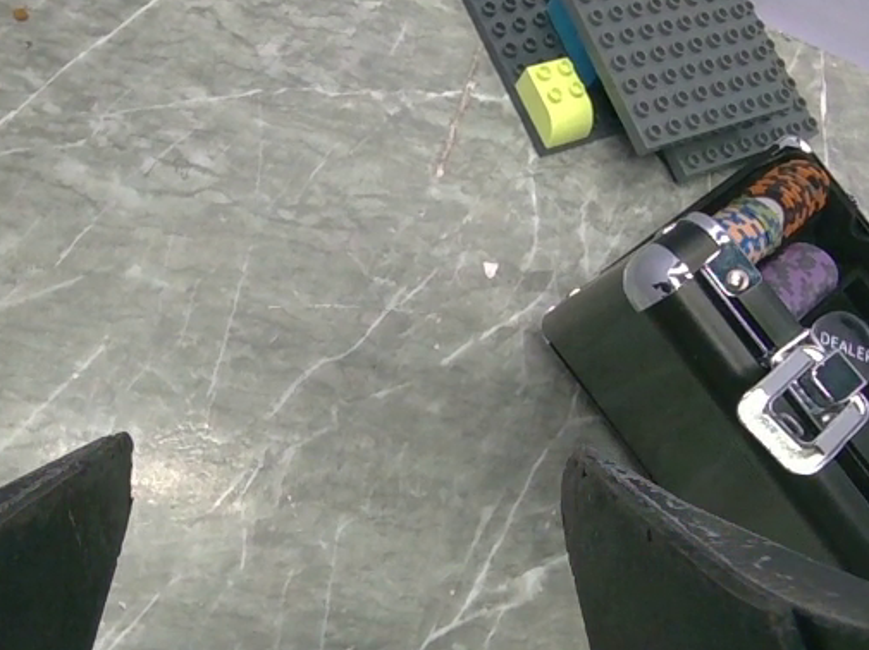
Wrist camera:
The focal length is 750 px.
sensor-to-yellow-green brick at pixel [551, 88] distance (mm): 455
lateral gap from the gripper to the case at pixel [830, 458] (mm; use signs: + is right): 123
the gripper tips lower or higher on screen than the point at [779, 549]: higher
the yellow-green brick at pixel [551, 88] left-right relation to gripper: right
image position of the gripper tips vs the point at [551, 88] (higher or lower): lower
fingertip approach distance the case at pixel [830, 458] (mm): 22
